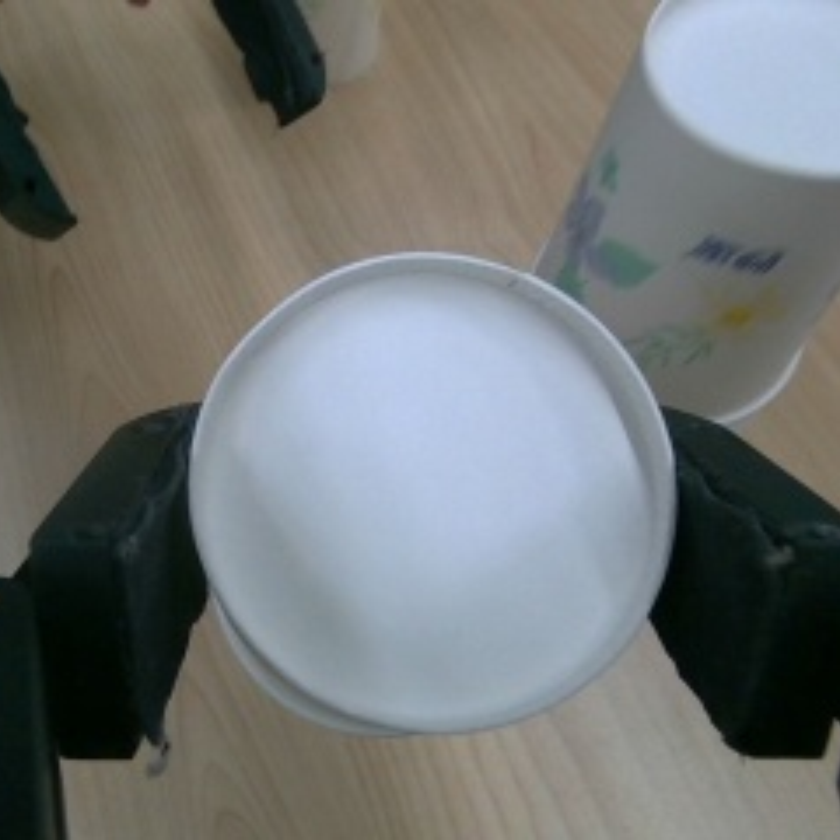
Width across the white paper cup at [432, 460], please.

53mm.

